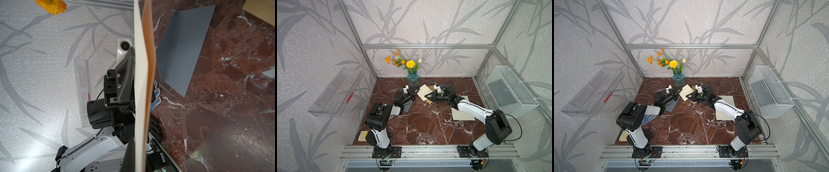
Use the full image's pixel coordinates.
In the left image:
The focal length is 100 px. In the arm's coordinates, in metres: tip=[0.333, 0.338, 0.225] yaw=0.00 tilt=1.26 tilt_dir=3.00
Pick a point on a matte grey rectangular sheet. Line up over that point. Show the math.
Matte grey rectangular sheet: at (186, 52)
Where the gripper would land: (262, 107)
Error right in the picture ≈ -0.170 m
Error up in the picture ≈ 0.078 m
Picture right, in the arm's axes = (cos(yaw), sin(yaw)) = (cos(0.00), sin(0.00)) = (1.000, 0.000)
Picture up, in the arm's axes = (-sin(yaw), cos(yaw)) = (0.000, 1.000)
Move = error right * picture right + error up * picture up = -0.170 * (1.000, 0.000) + 0.078 * (0.000, 1.000) = (-0.170, 0.078) m
Goal = tip + move = (0.333, 0.338) + (-0.170, 0.078) = (0.163, 0.416) m
Length of the move = sqrt((-0.170)^2 + 0.078^2) = 0.187 m
Lined up before moving (within 0.02 m)? 0.187 >= 0.02, so no
